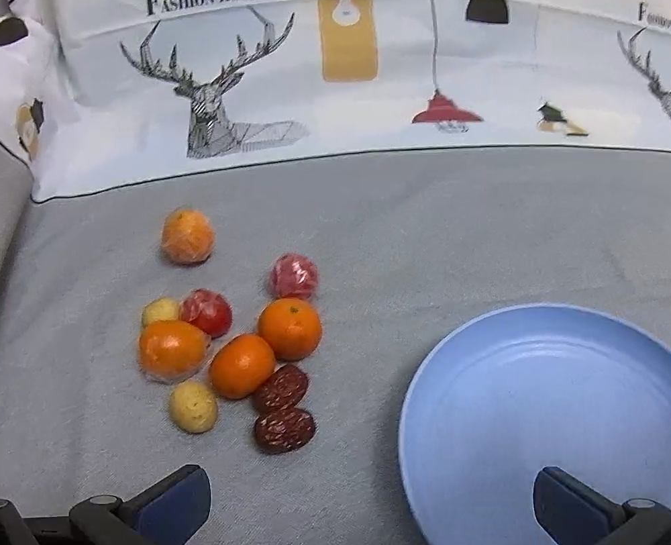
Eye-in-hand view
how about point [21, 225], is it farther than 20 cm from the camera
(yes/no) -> Yes
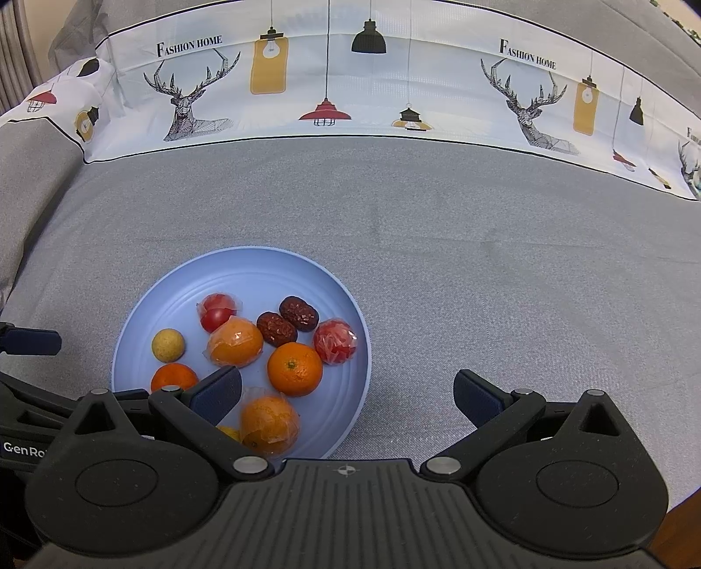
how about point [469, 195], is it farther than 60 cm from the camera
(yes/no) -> No
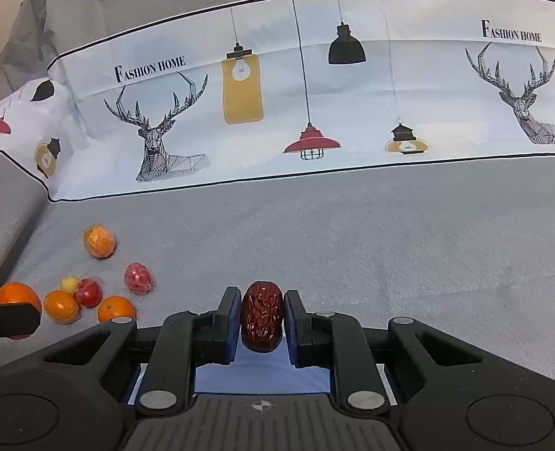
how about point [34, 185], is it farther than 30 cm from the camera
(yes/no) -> Yes
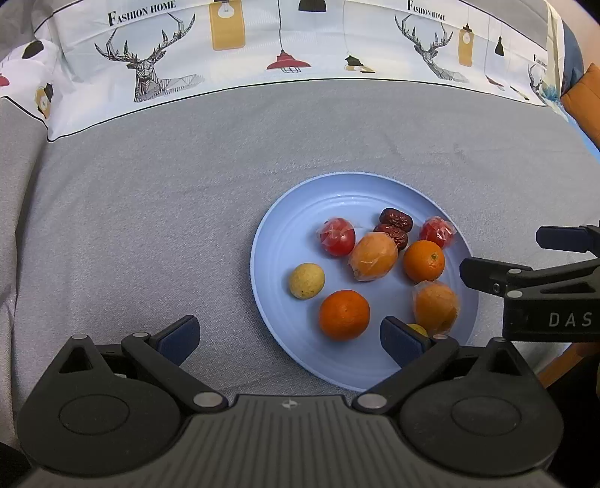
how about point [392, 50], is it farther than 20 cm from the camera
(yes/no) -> Yes
